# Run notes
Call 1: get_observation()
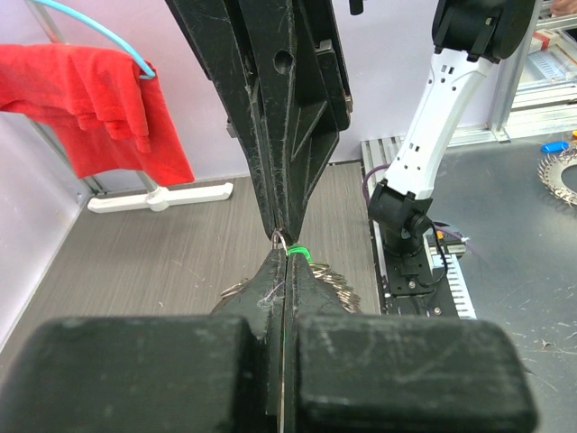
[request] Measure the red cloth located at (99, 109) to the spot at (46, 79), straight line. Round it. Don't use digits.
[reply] ten centimetres
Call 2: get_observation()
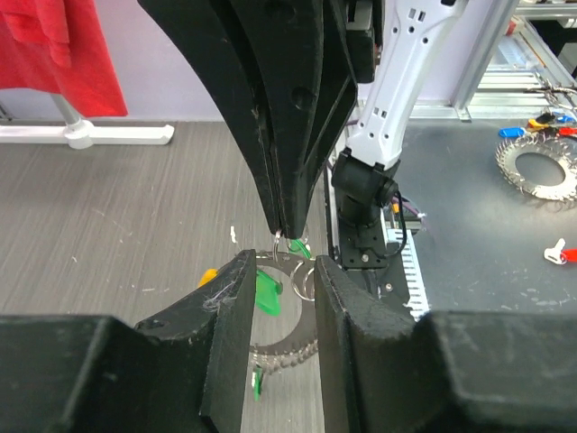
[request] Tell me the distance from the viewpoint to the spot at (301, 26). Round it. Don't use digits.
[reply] nine centimetres
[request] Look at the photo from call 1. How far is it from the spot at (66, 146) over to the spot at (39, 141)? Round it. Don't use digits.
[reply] nineteen centimetres
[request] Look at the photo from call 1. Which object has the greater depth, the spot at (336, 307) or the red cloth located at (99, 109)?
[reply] the red cloth located at (99, 109)
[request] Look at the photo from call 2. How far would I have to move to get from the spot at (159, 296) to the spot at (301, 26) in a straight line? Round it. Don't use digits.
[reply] forty-eight centimetres
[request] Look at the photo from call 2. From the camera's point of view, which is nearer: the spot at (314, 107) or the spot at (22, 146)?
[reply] the spot at (314, 107)
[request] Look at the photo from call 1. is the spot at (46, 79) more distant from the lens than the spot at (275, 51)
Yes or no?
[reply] yes
